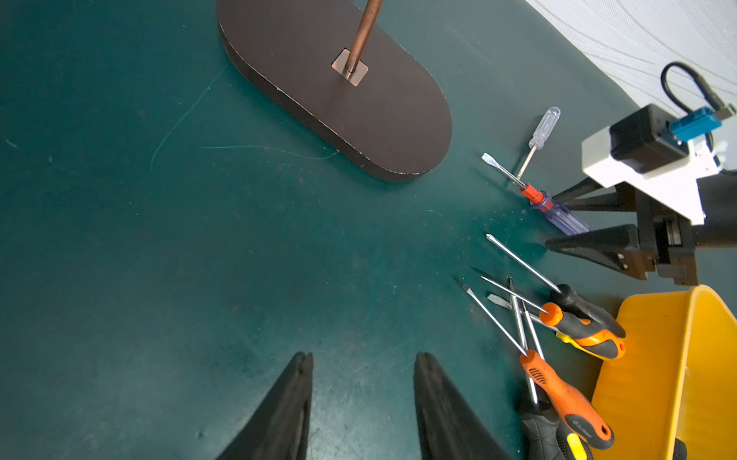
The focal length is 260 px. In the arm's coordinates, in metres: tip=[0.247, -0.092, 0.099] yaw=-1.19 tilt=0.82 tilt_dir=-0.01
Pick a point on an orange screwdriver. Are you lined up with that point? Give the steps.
Orange screwdriver: at (579, 416)
Where the gripper would land, going straight down: (314, 338)
Error right in the picture ≈ 0.200 m
Error up in the picture ≈ -0.058 m
Picture right, in the arm's axes = (cos(yaw), sin(yaw)) = (cos(-1.19), sin(-1.19)) = (0.372, -0.928)
Picture up, in the arm's axes = (-sin(yaw), cos(yaw)) = (0.928, 0.372)
Move = error right × picture right + error up × picture up = 0.200 × (0.372, -0.928) + (-0.058) × (0.928, 0.372) = (0.021, -0.207) m
New position = tip + move = (0.247, -0.092) + (0.021, -0.207) = (0.268, -0.299) m
Length of the move = √(0.021² + (-0.207)²) = 0.208 m
Lined up (within 0.02 m)? 0.208 ≥ 0.02, so no
